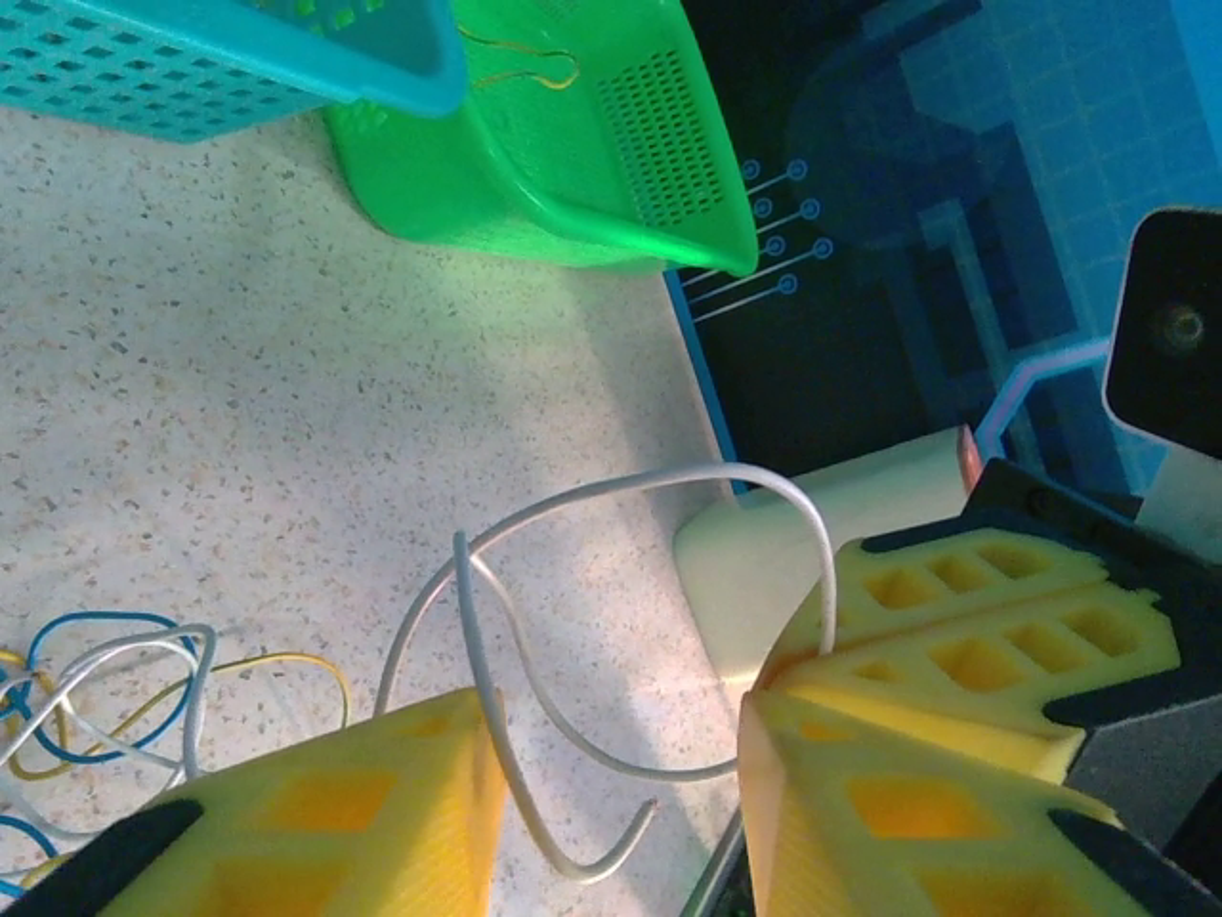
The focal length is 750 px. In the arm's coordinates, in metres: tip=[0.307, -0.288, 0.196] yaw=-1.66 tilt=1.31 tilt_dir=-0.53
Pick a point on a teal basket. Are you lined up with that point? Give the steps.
Teal basket: at (184, 71)
Where the gripper would land if it went straight down: left of the image
Offset right in the image ≈ -0.054 m (as if seen from straight overhead; perspective puts the point's pixel right of the landing spot)
Offset up in the image ≈ 0.181 m
Image right, in the arm's axes = (cos(yaw), sin(yaw)) = (cos(-1.66), sin(-1.66)) = (-0.089, -0.996)
Image up, in the arm's axes = (-sin(yaw), cos(yaw)) = (0.996, -0.089)
Move = offset right · image right + offset up · image up = -0.054 · (-0.089, -0.996) + 0.181 · (0.996, -0.089) = (0.185, 0.038) m
New position = tip + move = (0.307, -0.288) + (0.185, 0.038) = (0.492, -0.250) m
Distance to move = √(0.185² + 0.038²) = 0.189 m
Lined up (within 0.02 m)? 0.189 ≥ 0.02, so no
